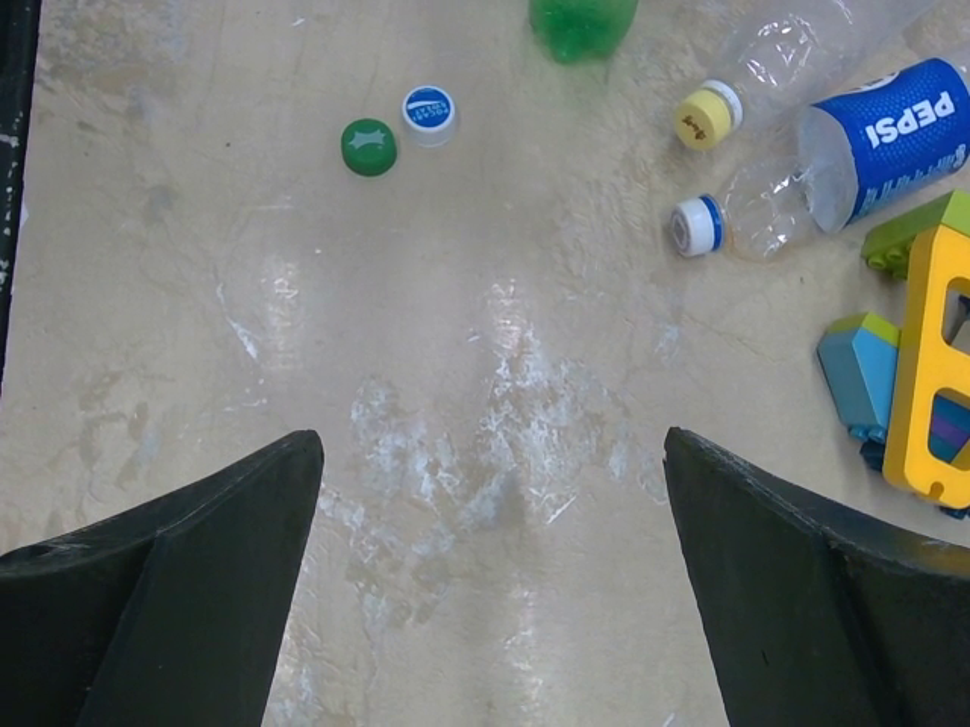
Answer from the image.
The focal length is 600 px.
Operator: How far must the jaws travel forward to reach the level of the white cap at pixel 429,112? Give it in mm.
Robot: 236
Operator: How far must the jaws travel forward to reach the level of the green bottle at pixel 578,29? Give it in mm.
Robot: 279
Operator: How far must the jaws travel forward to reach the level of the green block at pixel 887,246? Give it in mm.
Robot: 182
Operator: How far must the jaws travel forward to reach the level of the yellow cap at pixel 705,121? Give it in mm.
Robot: 220
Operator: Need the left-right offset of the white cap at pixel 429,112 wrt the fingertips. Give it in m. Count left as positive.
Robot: 0.04
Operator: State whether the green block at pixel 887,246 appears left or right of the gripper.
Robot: right
